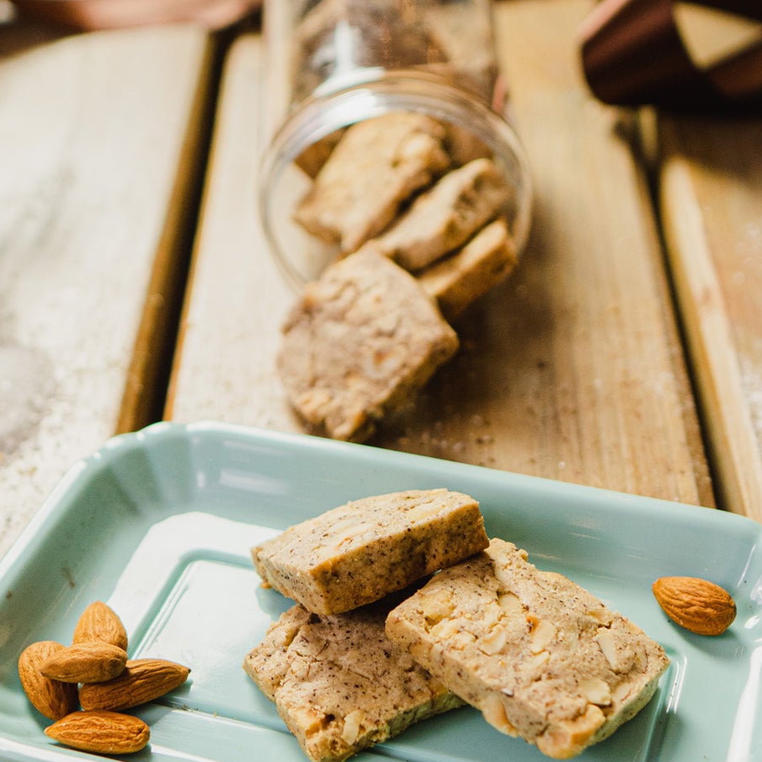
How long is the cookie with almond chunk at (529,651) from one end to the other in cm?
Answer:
close to 5.8 cm
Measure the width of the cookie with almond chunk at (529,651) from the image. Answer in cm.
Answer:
My estimate is 3.8 cm.
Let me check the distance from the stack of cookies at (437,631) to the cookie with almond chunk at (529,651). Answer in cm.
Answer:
Straight line: 2.1 cm.
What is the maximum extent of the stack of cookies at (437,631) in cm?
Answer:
Somewhere around 9.3 cm.
